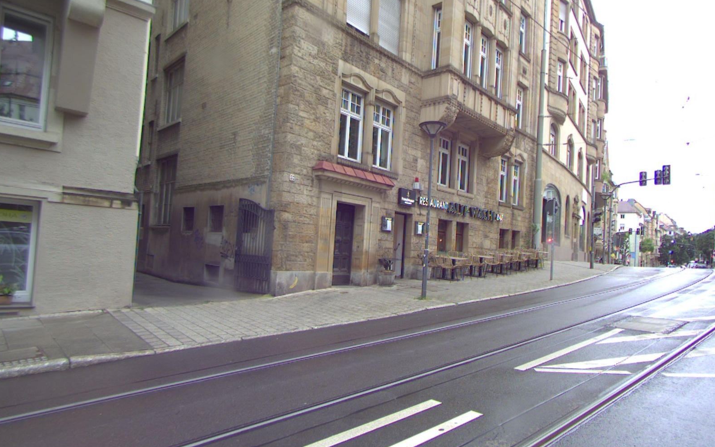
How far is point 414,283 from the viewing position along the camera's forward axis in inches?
509

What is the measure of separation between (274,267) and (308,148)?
3036 millimetres

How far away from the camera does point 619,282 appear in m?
14.9

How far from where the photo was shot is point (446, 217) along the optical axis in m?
16.8

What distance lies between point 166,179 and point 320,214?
8.22 meters

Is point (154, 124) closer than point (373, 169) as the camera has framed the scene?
No

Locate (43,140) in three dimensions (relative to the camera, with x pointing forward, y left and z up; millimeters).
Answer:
(7443, 5316, 1340)

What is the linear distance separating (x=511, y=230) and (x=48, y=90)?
62.9ft

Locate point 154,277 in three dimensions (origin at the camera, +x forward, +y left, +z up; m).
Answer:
(15.12, 6.97, -1.78)

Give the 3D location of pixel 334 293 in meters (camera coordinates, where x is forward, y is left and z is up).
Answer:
(10.53, 0.54, -1.61)

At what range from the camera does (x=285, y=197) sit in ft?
35.5

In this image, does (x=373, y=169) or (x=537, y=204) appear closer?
(x=373, y=169)

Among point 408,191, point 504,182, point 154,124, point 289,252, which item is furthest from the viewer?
point 504,182

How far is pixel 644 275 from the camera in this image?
17.5 m

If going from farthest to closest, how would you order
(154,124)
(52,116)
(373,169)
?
(154,124), (373,169), (52,116)

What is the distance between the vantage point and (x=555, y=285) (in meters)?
14.1

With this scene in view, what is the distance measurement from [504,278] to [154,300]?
10.9 meters

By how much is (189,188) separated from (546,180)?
63.1 ft

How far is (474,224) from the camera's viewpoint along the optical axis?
18167mm

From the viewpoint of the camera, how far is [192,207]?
46.2ft

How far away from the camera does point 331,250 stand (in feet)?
41.2

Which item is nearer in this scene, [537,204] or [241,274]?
[241,274]

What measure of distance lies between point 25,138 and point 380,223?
890 cm
